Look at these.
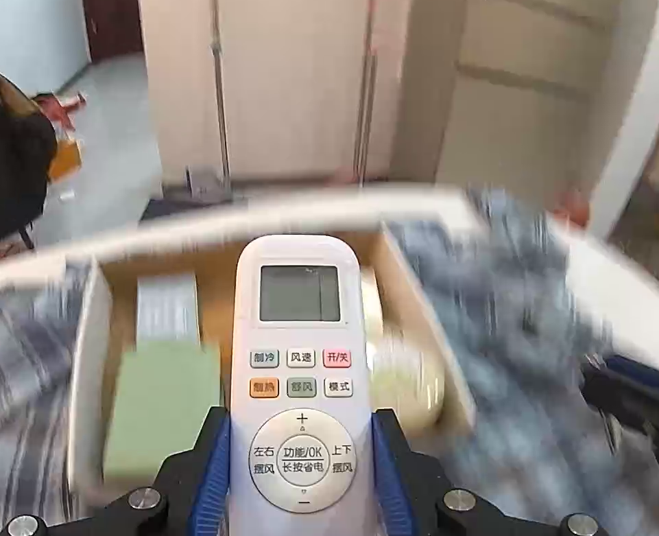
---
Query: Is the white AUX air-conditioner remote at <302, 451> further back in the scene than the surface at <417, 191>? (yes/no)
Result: No.
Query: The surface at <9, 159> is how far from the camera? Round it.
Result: Around 39 inches.
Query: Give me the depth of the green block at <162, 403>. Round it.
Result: Around 9 inches.
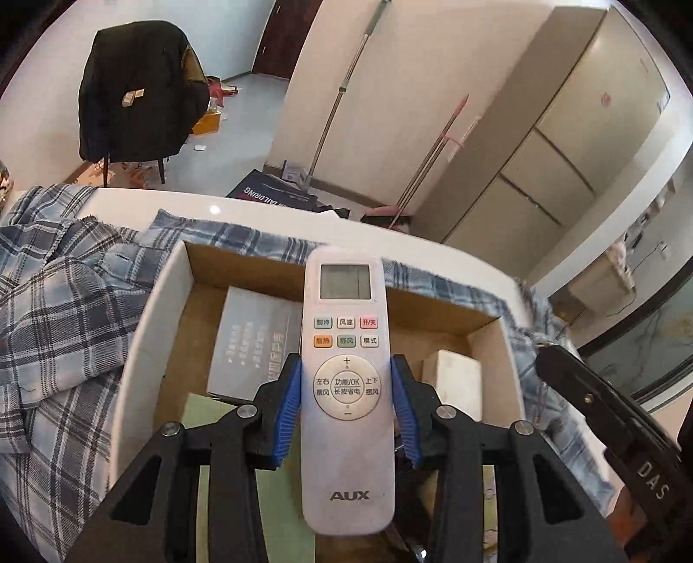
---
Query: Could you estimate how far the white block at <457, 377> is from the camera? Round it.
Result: Around 7 inches.
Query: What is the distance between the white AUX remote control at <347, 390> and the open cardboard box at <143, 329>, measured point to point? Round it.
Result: Around 4 inches.
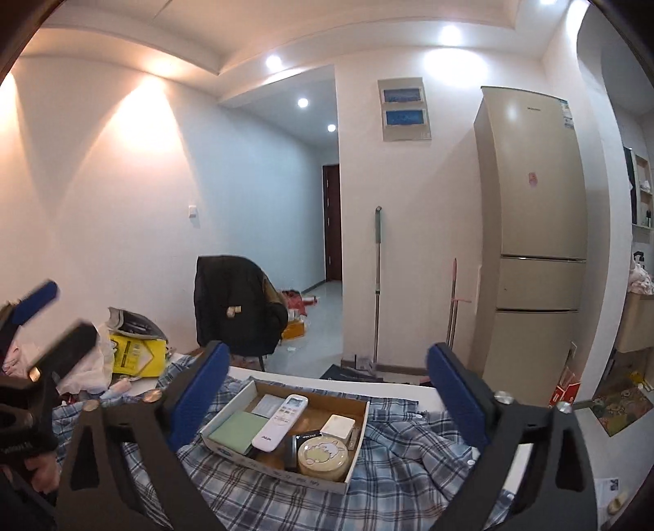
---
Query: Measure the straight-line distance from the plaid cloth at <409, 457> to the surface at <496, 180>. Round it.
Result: Around 46 inches.
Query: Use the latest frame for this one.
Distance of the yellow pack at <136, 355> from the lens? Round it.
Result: Around 21 inches.
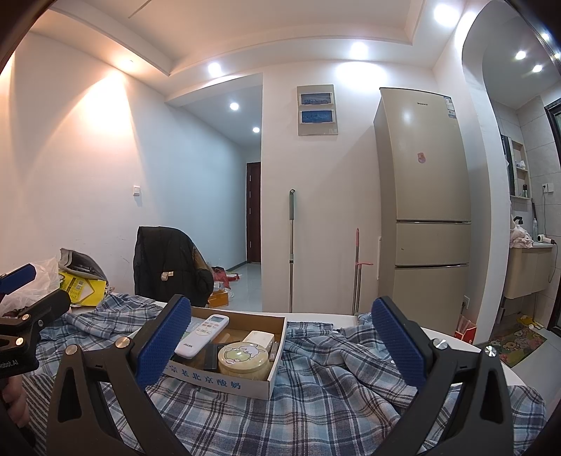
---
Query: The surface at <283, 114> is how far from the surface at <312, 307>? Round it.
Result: Around 64 inches.
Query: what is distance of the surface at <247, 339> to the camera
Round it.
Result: Around 14 inches.
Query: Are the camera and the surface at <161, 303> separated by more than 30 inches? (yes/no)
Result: No.
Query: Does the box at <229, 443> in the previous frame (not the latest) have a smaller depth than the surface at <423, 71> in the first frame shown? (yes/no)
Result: Yes.
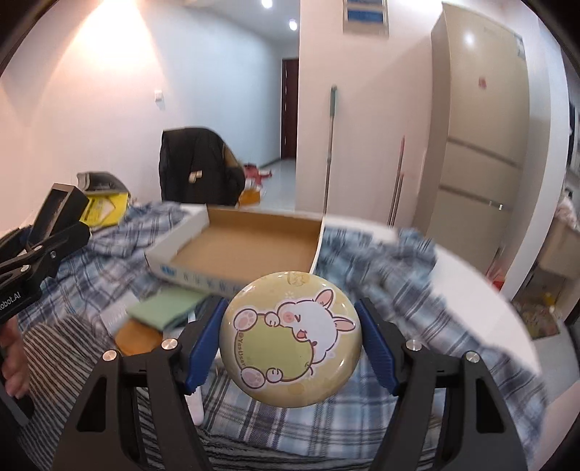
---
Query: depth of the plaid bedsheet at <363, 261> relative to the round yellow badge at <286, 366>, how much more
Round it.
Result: Around 10 inches.
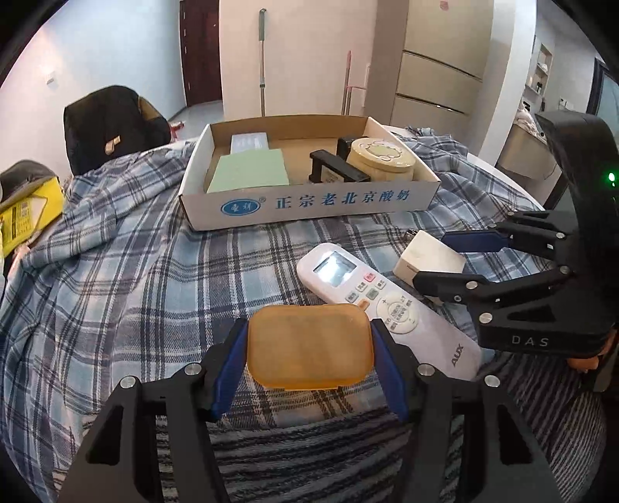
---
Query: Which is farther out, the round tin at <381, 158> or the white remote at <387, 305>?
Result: The round tin.
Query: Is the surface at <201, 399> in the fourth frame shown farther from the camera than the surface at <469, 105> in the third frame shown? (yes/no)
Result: No.
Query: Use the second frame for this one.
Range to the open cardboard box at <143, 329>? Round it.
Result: Around 4 inches.
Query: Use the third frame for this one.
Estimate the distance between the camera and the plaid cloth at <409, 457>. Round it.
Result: Around 12 inches.
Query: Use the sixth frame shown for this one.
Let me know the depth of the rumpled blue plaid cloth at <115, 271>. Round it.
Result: Around 7 inches.
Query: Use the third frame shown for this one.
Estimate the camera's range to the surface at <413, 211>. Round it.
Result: Around 59 inches.
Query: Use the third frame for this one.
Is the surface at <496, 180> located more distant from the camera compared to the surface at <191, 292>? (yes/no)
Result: No.
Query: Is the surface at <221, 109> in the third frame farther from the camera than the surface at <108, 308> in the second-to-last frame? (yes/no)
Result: Yes.
